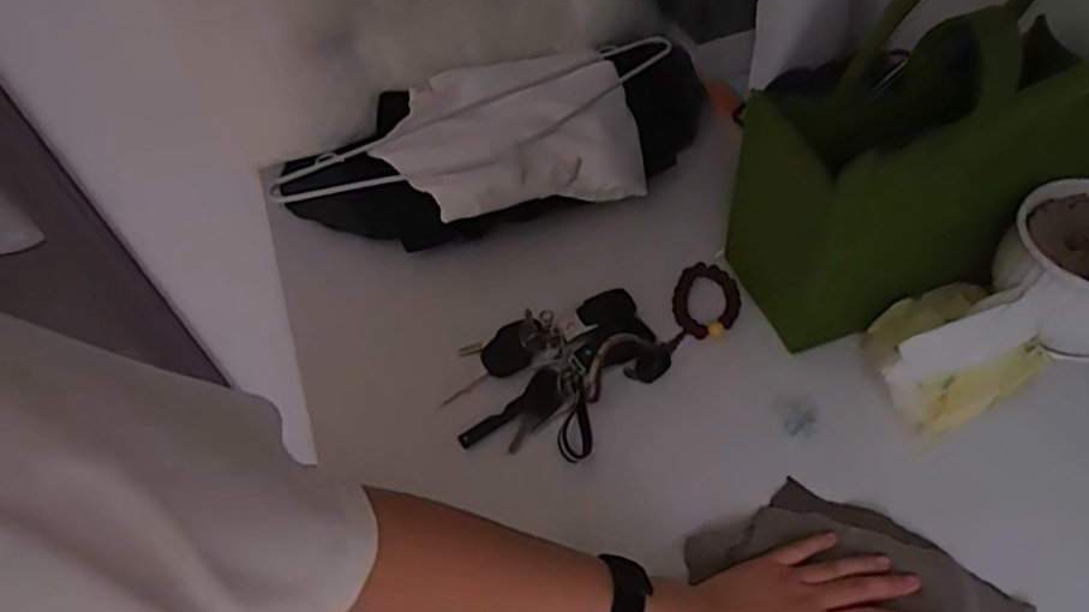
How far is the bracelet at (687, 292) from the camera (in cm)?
70.3
